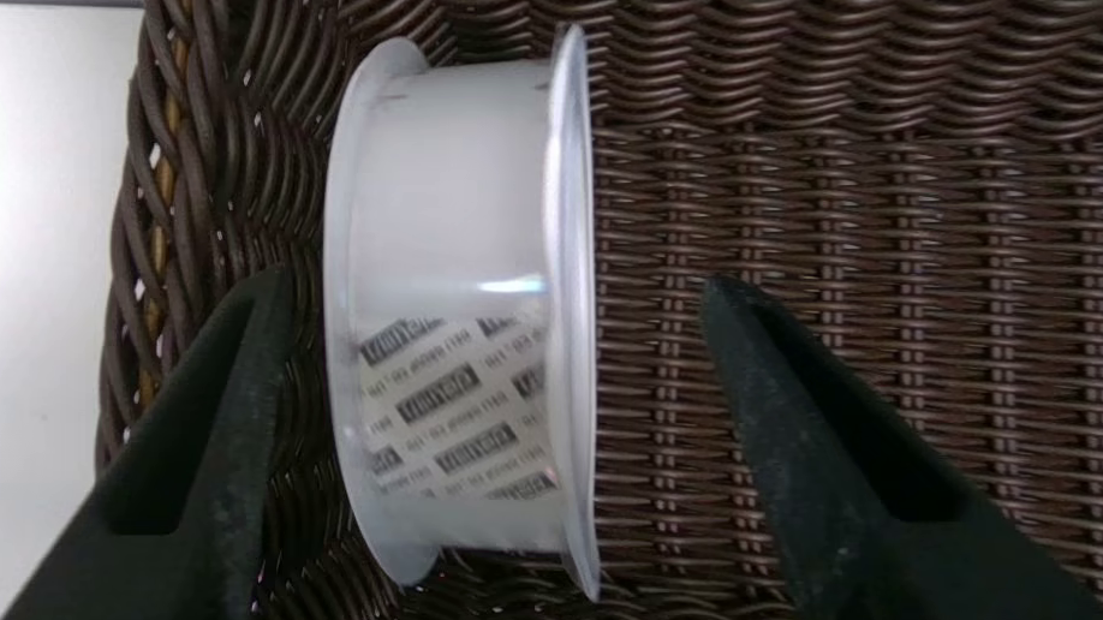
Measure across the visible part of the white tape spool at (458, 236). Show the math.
Physical span ≈ 8.3 cm
Endpoints: (455, 66), (464, 548)
Span in the image = √((464 - 455)² + (548 - 66)²) = 482 px
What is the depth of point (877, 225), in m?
0.209
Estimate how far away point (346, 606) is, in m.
0.172
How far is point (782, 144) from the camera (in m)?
0.214
